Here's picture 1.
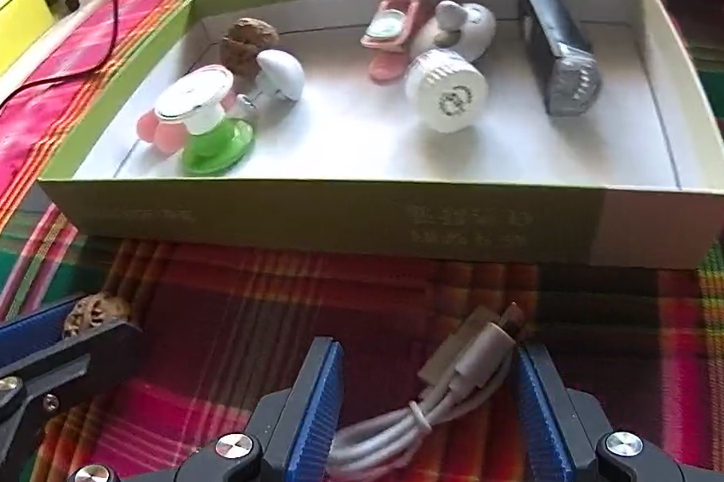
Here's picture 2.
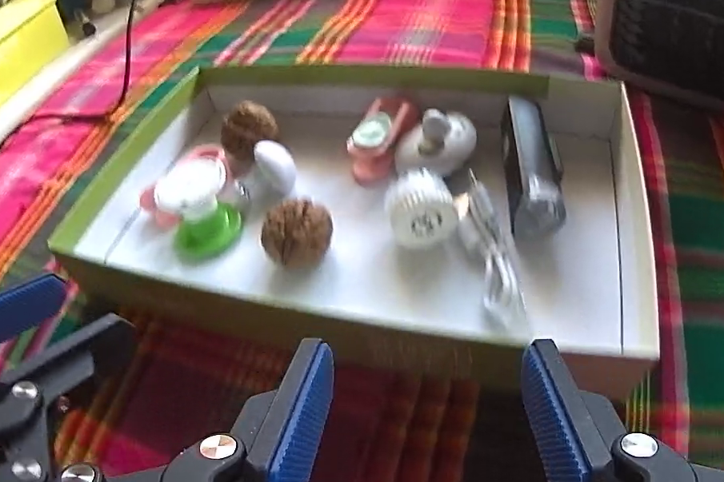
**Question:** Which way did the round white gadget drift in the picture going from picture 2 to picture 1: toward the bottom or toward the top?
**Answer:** toward the top

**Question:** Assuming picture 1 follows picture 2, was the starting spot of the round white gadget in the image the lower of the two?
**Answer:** yes

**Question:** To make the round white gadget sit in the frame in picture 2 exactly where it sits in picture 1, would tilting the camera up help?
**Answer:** no

